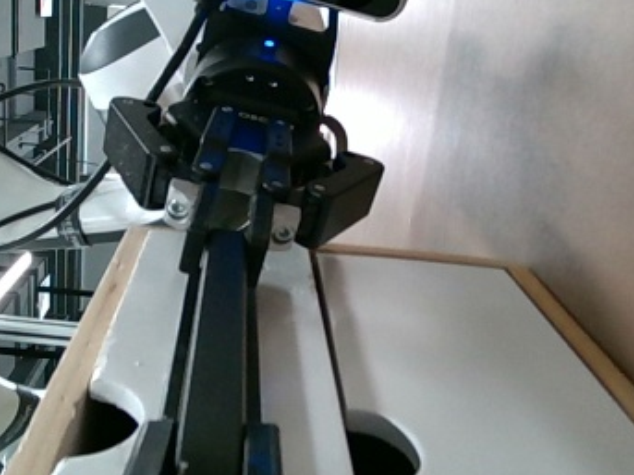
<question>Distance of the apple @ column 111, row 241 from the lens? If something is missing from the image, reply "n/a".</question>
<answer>n/a</answer>
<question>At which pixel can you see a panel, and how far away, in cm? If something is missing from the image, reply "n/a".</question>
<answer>column 294, row 352, 23.5 centimetres</answer>
